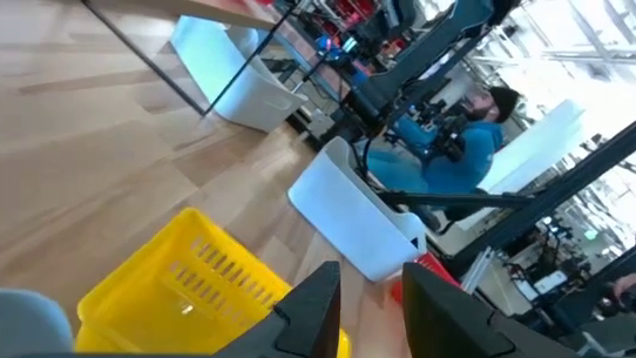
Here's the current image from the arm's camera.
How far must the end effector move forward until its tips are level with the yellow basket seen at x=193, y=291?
0.141 meters
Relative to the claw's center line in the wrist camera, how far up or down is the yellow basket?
0.090 meters down
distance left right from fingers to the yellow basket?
0.119 meters left
